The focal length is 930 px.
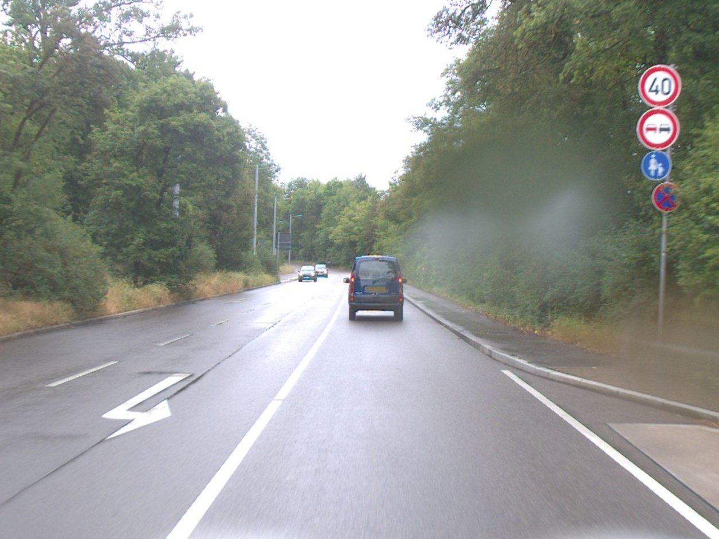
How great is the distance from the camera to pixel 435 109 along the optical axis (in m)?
47.1

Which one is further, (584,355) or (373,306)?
(373,306)

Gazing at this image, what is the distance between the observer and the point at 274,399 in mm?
10841

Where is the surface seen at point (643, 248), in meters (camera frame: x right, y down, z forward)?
(5.07, -0.35, 16.28)

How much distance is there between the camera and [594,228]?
2019 cm

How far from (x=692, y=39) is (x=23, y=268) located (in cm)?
1681

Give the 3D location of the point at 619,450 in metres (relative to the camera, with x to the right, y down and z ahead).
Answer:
(2.22, 1.47, 7.78)

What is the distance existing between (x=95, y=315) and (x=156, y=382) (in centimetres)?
1347

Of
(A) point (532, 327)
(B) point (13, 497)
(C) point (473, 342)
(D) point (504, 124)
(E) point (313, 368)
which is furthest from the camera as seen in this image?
(D) point (504, 124)

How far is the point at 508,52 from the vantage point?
19.8 meters

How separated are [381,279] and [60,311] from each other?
8.85 meters

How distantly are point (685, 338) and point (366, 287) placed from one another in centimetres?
1299

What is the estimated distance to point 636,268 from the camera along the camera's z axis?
1651 centimetres

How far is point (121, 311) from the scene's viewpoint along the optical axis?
27492 millimetres

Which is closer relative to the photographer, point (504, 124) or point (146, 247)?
point (504, 124)

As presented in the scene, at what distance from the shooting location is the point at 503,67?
74.8ft

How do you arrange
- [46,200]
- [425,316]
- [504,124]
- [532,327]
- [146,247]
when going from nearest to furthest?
[46,200] → [532,327] → [504,124] → [425,316] → [146,247]

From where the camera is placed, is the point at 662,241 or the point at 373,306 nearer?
the point at 662,241

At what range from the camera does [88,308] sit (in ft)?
77.4

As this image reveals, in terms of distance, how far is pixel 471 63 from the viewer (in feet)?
82.5

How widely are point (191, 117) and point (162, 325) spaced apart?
12142mm

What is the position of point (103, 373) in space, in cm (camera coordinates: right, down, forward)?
(-358, 140, 1324)

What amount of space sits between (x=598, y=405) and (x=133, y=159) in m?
27.3
